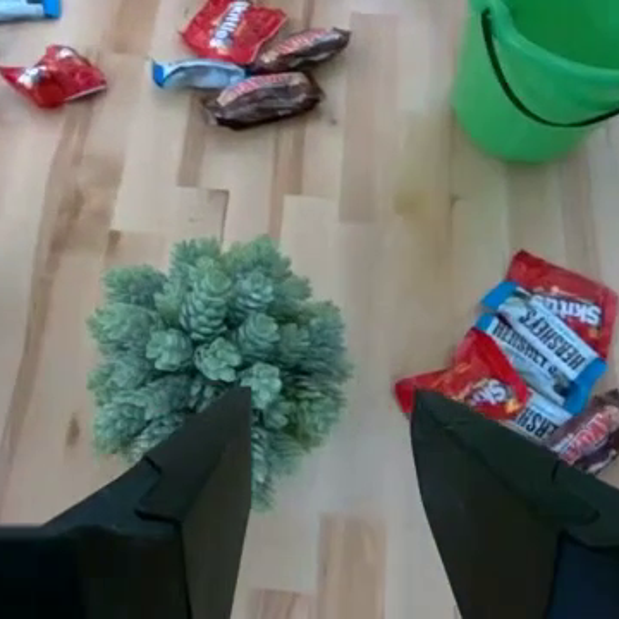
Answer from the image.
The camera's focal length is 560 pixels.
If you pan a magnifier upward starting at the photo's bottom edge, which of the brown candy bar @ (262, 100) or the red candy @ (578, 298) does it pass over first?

the red candy

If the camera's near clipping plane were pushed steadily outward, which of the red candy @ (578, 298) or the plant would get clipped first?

the plant

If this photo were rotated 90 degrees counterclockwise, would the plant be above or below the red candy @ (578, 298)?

below

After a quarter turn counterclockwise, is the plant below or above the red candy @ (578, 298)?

below

